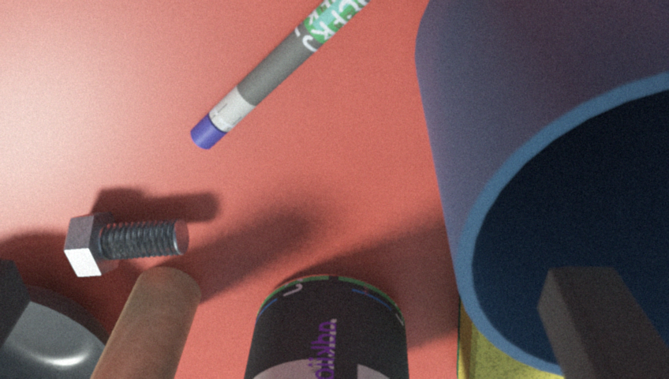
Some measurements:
In the direction the gripper is pointing, how far off is the bowl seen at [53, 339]?
A. 6.5 centimetres B. 21.4 centimetres C. 38.9 centimetres D. 11.8 centimetres
D
In the direction the gripper is pointing, how far off is the cylinder seen at [151, 328]?
A. 12.1 centimetres B. 8.4 centimetres
B
In the direction the gripper is pointing, how far off is the bolt?
A. 2.7 centimetres B. 4.2 centimetres C. 6.6 centimetres D. 10.3 centimetres
D
